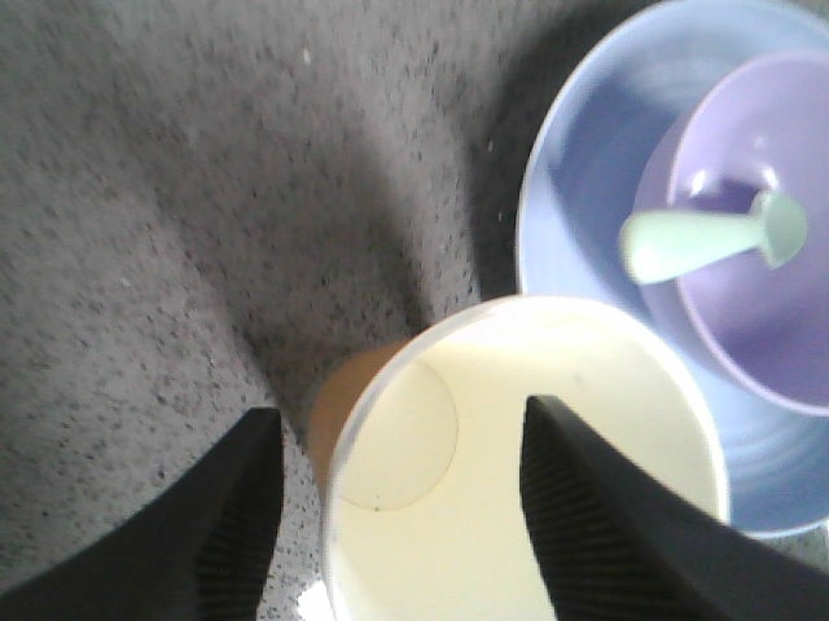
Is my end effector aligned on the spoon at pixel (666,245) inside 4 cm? no
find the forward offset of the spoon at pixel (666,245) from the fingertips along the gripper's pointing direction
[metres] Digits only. 0.083
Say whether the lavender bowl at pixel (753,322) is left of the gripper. no
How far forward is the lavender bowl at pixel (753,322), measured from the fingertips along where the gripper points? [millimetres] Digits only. 151
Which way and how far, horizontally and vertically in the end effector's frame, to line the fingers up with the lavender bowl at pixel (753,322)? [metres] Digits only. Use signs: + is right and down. (0.153, 0.048)
